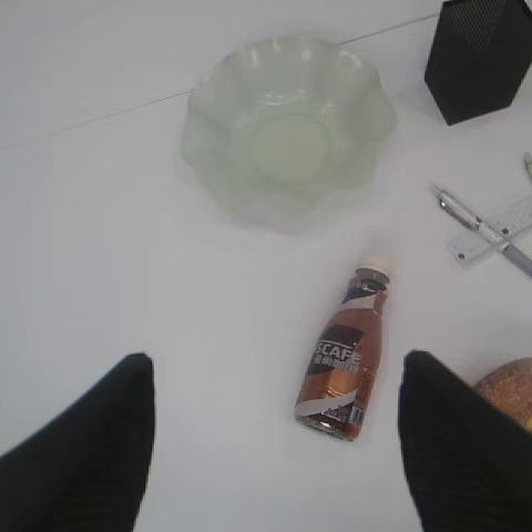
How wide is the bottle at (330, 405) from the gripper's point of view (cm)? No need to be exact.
5 cm
